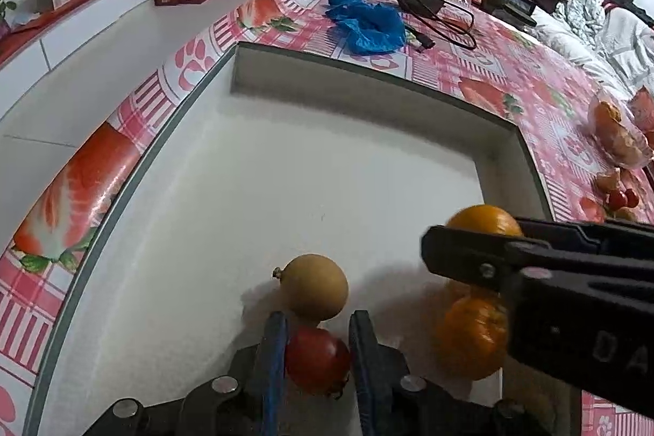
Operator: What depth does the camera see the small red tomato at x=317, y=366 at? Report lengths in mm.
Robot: 103
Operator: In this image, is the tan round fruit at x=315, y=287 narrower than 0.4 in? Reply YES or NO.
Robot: NO
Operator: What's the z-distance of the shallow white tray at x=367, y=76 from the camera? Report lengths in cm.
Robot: 19.4
